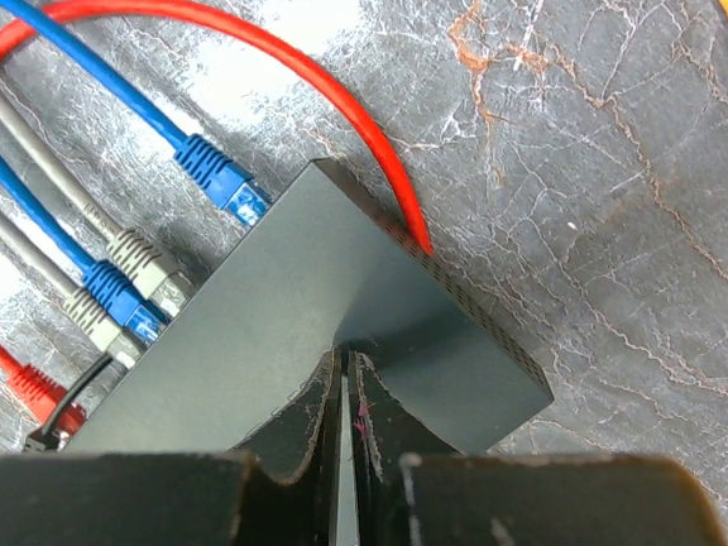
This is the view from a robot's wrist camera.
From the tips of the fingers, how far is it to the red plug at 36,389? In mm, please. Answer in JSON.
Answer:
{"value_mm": 128}
